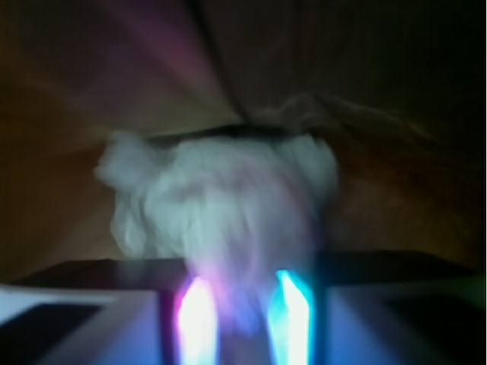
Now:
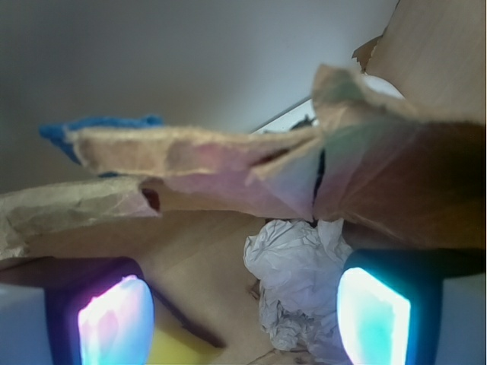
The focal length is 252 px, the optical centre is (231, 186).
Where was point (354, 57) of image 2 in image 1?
out of view
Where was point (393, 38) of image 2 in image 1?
out of view
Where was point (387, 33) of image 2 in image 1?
out of view
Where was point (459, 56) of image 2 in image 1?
out of view
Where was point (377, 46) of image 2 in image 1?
out of view
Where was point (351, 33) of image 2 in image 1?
out of view
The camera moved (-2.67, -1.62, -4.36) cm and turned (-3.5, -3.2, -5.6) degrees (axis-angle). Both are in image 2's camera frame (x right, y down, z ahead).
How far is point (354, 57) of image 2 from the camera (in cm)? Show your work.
In image 1: out of view, so can't triangulate
Estimated depth: about 14.3 cm
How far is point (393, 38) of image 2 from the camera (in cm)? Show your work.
In image 1: out of view, so can't triangulate
Estimated depth: about 12.9 cm
